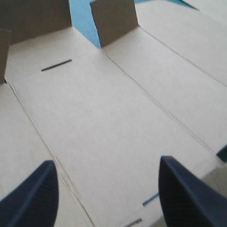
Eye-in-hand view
the board at <98, 112> side relative to gripper (left/right) = left
end effector to the board at <98, 112> axial (centimeters) = 25.1
